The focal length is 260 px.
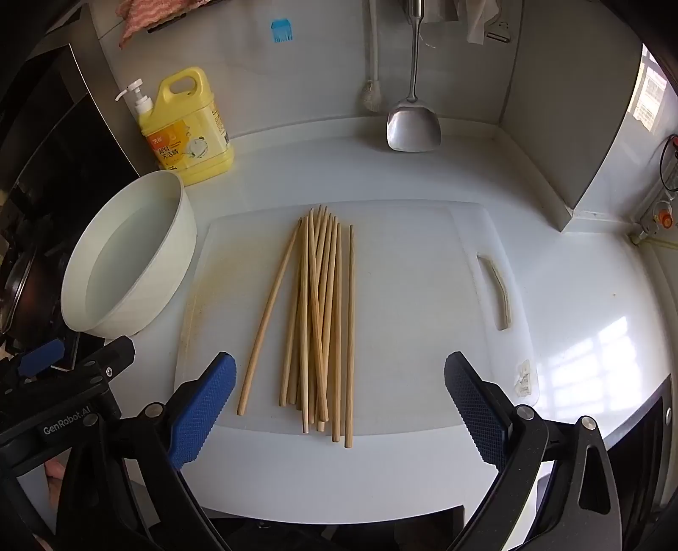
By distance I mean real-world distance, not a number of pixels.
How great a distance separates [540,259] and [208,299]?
1.424ft

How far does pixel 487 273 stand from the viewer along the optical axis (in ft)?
0.885

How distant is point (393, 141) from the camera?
1.238 feet

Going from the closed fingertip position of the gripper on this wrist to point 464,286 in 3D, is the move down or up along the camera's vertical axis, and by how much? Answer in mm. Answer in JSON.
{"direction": "up", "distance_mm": 39}

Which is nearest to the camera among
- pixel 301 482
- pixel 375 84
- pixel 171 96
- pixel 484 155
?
pixel 301 482

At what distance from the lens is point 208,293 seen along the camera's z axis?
0.930 feet

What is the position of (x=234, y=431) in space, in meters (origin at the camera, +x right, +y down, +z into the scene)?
(-0.104, 0.139, 0.212)

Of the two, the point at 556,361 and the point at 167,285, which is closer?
the point at 556,361

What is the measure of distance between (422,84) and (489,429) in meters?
0.509

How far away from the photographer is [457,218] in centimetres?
30.7

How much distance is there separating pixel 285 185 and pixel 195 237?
156mm

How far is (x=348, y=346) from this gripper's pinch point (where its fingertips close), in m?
0.109

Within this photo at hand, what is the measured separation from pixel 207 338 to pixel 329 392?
14.7 centimetres

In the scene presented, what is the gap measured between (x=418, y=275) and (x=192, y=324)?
0.262 metres

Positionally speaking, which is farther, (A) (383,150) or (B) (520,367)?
(A) (383,150)

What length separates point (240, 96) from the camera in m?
0.346

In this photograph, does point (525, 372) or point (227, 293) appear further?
point (227, 293)

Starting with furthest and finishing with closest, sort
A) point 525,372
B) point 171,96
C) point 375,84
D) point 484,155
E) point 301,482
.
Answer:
point 484,155, point 375,84, point 171,96, point 525,372, point 301,482

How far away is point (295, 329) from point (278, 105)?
1.308ft

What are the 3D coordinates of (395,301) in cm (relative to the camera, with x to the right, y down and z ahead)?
(5.6, 1.2, 26.0)

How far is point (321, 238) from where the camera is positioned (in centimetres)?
29.4

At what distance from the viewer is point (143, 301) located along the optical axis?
242 mm

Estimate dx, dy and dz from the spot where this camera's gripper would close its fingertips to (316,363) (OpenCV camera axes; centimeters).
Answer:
(-2.2, 2.9, 9.6)

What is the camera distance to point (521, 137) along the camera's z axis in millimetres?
346

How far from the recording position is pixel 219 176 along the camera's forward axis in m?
0.412

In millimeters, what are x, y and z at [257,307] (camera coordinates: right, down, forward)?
(-88, 19, 269)

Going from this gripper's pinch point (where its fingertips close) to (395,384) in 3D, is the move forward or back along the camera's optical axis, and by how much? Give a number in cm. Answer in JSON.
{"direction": "forward", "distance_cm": 9.3}
